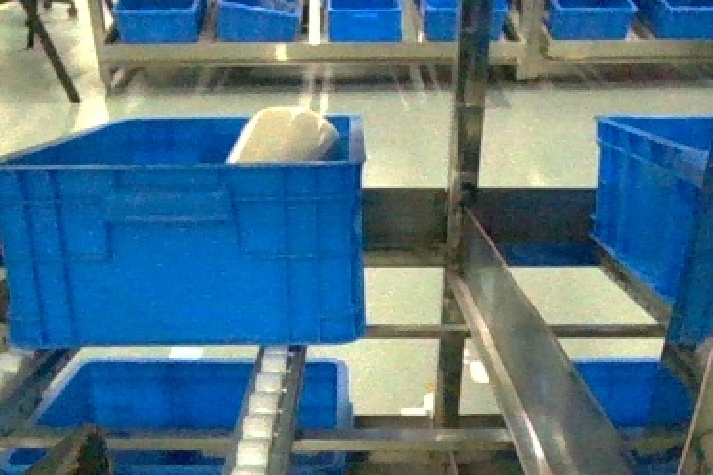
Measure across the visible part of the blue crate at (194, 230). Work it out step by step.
Real size ≈ 30.3 cm
Edges: (1, 233), (361, 229)
Size in pixels = √((361 − 1)² + (233 − 229)²) = 360 px
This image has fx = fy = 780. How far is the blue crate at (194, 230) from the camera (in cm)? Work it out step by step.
Depth = focal length × real size / size in pixels = 780 × 30.3 / 360 = 65.7 cm
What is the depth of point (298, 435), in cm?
62.3
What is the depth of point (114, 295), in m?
0.659
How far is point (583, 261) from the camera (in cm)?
106.7
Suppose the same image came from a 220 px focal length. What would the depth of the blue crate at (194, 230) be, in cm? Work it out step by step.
Depth = focal length × real size / size in pixels = 220 × 30.3 / 360 = 18.5 cm
